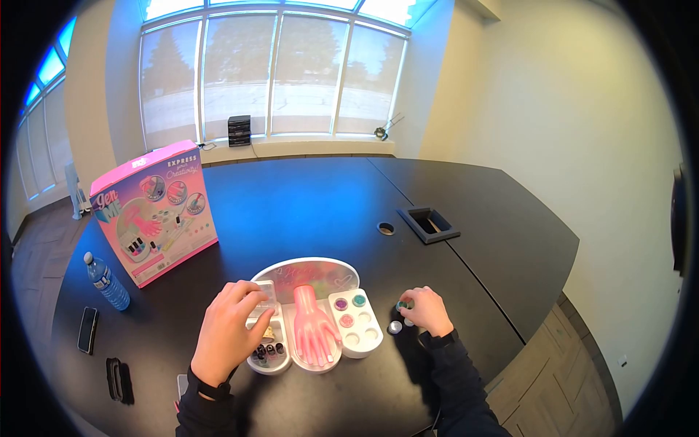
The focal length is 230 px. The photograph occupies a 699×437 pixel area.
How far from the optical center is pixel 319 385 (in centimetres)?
35.8

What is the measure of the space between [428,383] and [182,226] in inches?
27.75

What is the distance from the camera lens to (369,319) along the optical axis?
0.456 meters

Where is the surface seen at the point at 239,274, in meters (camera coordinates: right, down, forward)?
(-0.296, 0.149, 0.555)

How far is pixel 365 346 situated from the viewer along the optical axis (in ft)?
1.341

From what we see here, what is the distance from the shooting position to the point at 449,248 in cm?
73.2

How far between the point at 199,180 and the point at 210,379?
457 mm

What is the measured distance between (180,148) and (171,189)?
99mm

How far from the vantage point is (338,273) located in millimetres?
526

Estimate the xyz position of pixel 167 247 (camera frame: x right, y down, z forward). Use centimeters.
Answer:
(-47.4, 7.2, 44.6)

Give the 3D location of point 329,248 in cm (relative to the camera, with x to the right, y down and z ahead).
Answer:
(-5.2, 8.5, 65.6)

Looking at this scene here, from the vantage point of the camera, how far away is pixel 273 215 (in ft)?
2.578

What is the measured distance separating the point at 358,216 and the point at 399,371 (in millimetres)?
548

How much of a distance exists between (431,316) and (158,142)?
307.7 centimetres

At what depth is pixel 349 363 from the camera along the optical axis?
0.408 metres

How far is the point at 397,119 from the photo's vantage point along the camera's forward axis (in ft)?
9.027

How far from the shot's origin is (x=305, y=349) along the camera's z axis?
0.364m
